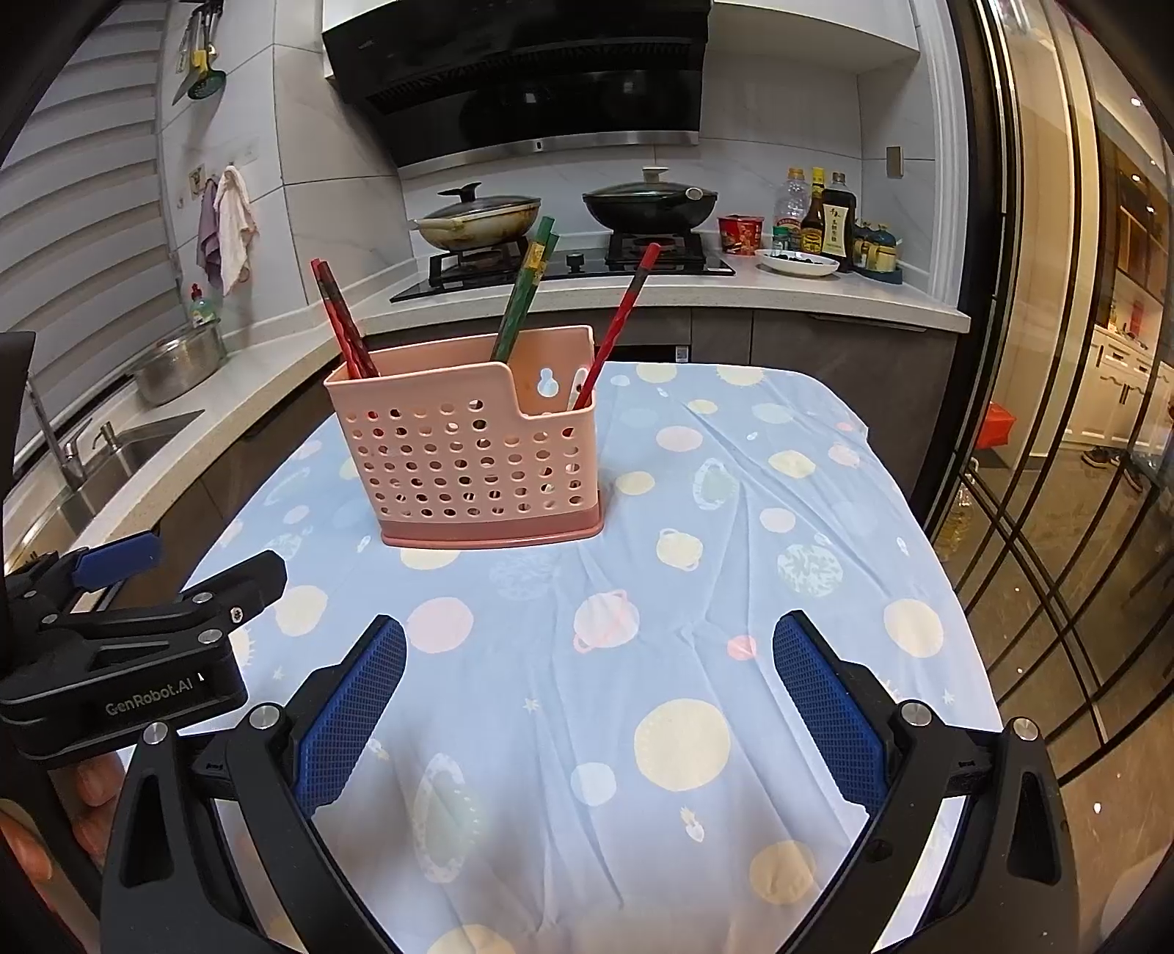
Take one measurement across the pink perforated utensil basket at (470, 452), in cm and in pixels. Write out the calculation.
Real size ≈ 15.8 cm
Edges: (456, 338), (479, 547)
Size in the image = √((479 − 456)² + (547 − 338)²) = 210 px
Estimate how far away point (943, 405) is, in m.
0.821
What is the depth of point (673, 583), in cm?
30.1
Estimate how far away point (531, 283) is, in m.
0.279
